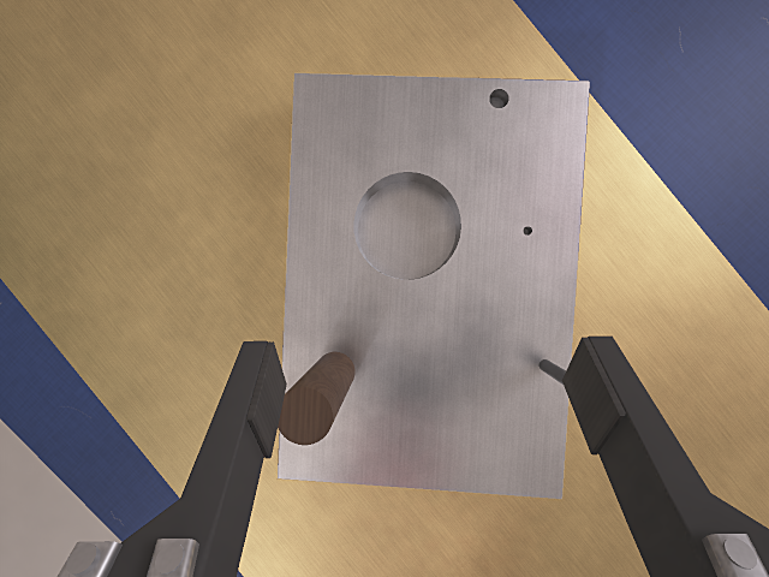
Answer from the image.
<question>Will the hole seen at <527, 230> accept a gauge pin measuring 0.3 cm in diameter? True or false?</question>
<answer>true</answer>
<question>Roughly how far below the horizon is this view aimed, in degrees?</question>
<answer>87</answer>
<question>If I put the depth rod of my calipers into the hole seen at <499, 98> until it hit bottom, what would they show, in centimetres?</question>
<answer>0.9</answer>
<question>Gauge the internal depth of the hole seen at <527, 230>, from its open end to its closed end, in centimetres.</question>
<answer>0.7</answer>
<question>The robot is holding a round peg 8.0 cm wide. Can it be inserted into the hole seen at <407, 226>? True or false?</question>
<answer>false</answer>
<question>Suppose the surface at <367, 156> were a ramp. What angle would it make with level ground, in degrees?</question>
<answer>0</answer>
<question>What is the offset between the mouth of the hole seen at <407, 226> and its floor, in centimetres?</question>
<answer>2.0</answer>
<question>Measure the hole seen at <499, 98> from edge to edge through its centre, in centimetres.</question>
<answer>0.9</answer>
